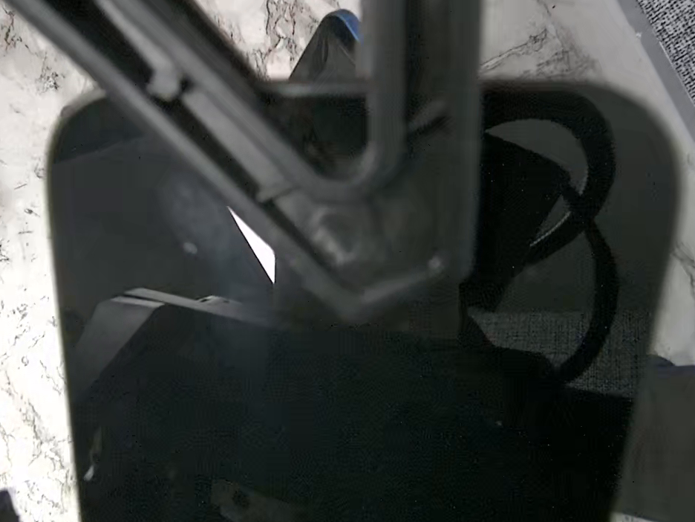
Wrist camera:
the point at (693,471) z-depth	0.279 metres
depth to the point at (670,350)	0.466 metres
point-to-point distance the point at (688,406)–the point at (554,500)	0.218 metres
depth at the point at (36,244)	0.339 metres
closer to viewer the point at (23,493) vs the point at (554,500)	the point at (554,500)
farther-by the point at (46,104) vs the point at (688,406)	0.082 metres
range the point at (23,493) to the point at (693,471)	0.384 metres
